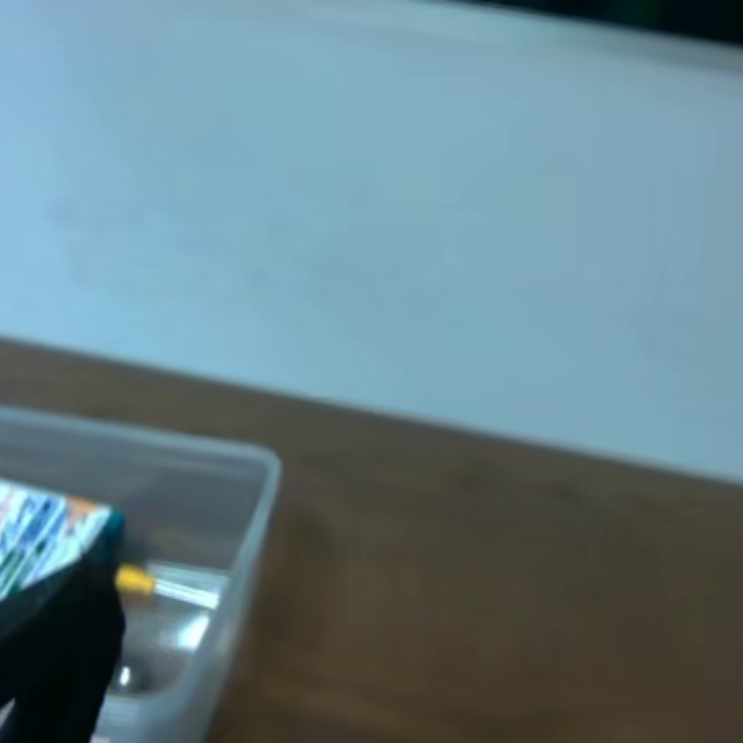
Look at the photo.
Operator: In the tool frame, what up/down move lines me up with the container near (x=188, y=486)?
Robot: It's 6.4in down.
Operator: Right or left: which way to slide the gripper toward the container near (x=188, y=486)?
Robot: Left, judging by the image.
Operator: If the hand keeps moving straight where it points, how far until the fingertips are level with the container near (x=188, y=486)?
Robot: Around 10.6in to go.
